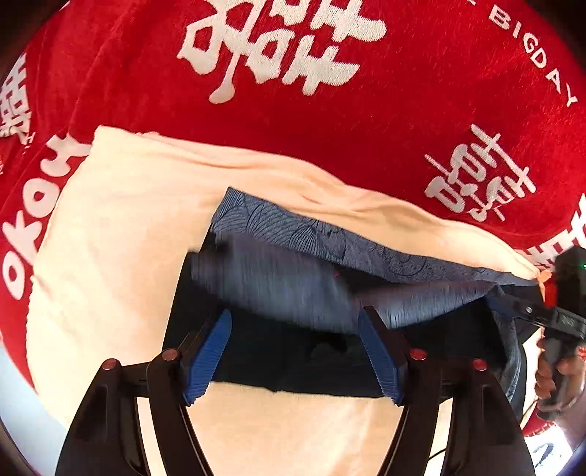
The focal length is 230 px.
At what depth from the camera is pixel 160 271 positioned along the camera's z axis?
21.4cm

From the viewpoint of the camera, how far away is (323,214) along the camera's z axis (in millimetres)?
301

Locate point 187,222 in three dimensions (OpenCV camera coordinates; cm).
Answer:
(-12.5, -3.2, 24.2)

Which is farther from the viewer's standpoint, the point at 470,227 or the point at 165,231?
the point at 470,227

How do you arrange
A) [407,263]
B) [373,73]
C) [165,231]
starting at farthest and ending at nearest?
[407,263]
[165,231]
[373,73]

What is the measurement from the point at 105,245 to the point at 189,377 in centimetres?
23.6

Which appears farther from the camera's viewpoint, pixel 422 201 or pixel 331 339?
pixel 422 201

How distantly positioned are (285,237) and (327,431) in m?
0.25

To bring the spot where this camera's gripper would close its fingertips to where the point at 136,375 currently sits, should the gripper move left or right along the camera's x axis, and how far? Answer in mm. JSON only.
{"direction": "left", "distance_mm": 63}

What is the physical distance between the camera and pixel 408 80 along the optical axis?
0.574ft

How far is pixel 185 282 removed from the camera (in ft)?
0.69

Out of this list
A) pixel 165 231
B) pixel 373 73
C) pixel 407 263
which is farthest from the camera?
pixel 407 263

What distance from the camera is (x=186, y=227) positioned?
0.786ft

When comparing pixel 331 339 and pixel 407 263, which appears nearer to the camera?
pixel 331 339

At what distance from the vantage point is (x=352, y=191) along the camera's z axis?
314 millimetres

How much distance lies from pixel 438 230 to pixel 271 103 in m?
0.33

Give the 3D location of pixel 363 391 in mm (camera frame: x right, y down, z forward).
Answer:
(81, 168, 222)

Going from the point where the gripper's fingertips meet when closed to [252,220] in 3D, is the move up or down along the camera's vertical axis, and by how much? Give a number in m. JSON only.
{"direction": "up", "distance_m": 0.068}

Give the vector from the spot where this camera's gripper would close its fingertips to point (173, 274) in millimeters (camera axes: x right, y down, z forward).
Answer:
(-130, -8, 87)

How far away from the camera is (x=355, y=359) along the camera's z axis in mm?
223

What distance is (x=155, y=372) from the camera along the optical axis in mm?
63

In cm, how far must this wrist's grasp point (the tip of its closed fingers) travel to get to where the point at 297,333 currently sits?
10.5

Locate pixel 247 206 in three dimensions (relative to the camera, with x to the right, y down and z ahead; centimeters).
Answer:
(-5.5, -5.0, 25.6)

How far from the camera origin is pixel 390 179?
29.2 cm

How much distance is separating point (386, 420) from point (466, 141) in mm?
402

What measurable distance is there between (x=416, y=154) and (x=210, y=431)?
16.60 inches

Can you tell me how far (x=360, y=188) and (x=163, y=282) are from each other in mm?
284
